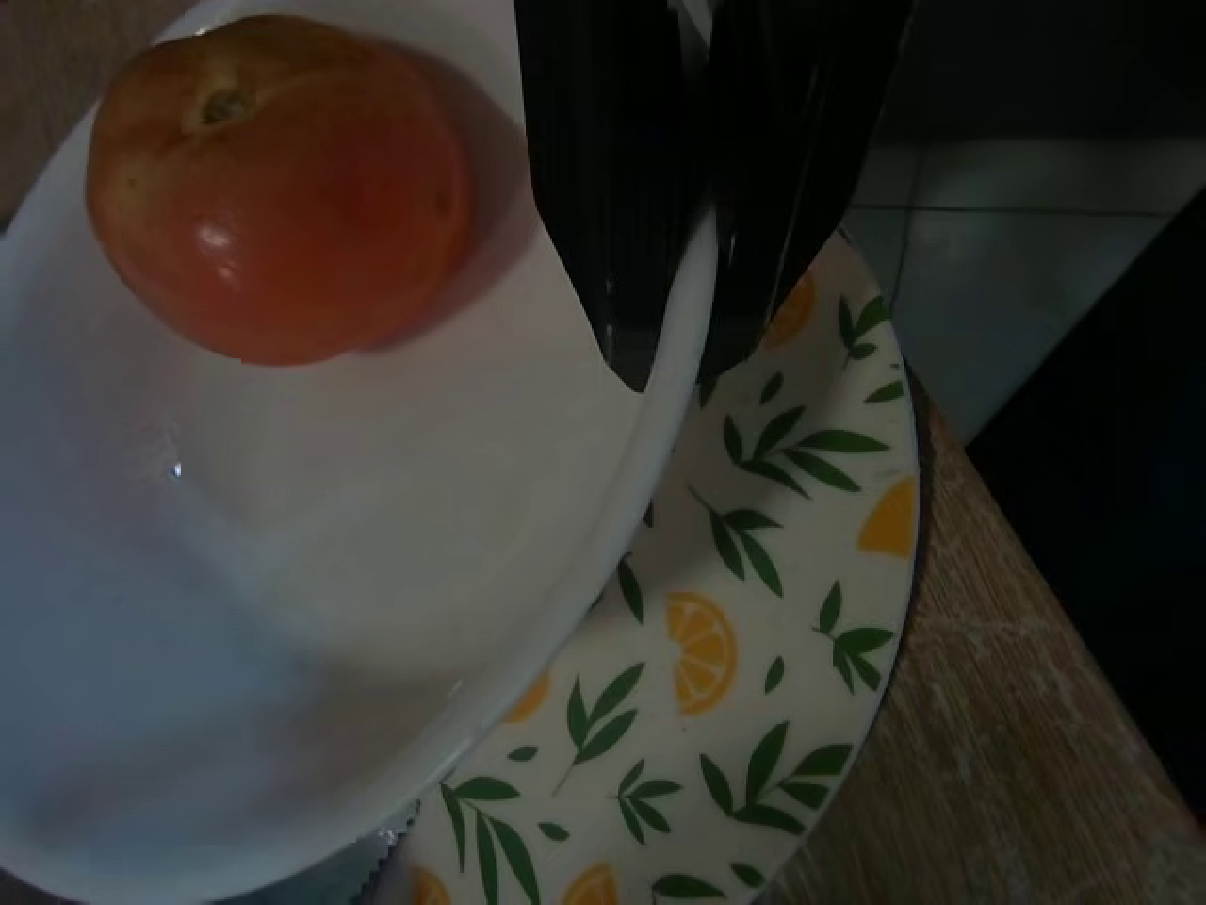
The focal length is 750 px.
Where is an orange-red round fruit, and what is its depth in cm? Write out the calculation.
Pixel: (283, 206)
Endpoints: (104, 244), (457, 135)
Apparent size = √((457 − 104)² + (244 − 135)²) = 369 px
True size ≈ 6.2 cm
Depth = focal length × true size ÷ apparent size = 750 × 6.2 ÷ 369 = 12.6 cm
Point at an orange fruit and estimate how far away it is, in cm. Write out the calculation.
Pixel: (705, 668)
Endpoints: (696, 595), (711, 705)
Apparent size = √((711 − 696)² + (705 − 595)²) = 111 px
True size ≈ 1.9 cm
Depth = focal length × true size ÷ apparent size = 750 × 1.9 ÷ 111 = 12.8 cm
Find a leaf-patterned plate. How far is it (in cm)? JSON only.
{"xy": [664, 768], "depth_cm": 13.2}
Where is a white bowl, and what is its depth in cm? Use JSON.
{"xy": [287, 579], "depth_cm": 14.7}
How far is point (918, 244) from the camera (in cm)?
91.8
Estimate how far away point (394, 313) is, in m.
0.13
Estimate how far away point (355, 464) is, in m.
0.15
